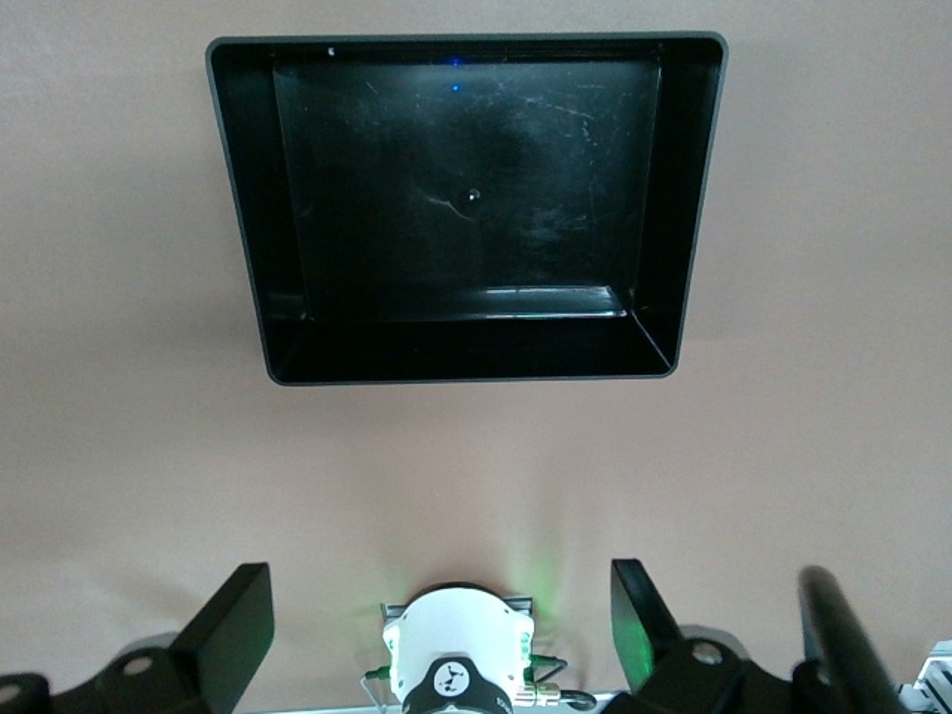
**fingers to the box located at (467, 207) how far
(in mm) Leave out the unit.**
377

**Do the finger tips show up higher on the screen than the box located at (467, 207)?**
no

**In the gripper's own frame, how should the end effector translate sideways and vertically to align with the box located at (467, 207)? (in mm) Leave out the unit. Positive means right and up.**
4, 150

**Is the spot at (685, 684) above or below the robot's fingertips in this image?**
below

